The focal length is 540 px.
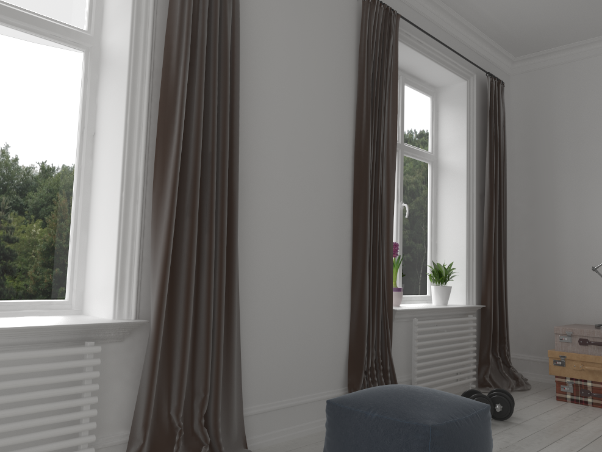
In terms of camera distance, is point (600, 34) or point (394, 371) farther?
point (600, 34)

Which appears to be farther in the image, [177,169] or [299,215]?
[299,215]

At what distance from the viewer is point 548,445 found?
9.78 ft

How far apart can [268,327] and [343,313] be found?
627 millimetres

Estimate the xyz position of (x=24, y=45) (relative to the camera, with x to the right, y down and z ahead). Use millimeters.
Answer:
(-1212, -790, 2362)

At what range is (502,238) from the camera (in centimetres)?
477

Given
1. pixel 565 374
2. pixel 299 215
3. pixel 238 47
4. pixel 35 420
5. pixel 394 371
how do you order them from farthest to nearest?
pixel 565 374, pixel 394 371, pixel 299 215, pixel 238 47, pixel 35 420

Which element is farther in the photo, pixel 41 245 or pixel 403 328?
pixel 403 328

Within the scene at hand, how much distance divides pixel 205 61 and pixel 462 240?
2.96 meters

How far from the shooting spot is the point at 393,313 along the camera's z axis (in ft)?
12.0

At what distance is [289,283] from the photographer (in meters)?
2.99

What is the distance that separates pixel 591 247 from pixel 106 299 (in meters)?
4.09

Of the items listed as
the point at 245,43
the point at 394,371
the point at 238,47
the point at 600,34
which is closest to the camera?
the point at 238,47

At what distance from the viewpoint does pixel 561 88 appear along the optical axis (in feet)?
16.3

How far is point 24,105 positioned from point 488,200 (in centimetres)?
364

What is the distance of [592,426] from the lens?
339 centimetres

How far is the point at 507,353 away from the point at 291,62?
10.3 feet

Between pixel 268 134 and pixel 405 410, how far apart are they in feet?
5.16

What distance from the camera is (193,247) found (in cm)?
233

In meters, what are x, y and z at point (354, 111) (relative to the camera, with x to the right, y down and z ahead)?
(0.34, -0.73, 3.47)

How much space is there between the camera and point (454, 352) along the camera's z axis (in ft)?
13.3

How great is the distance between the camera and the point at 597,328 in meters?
4.08

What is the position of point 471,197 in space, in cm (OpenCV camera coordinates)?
(146, -24, 464)
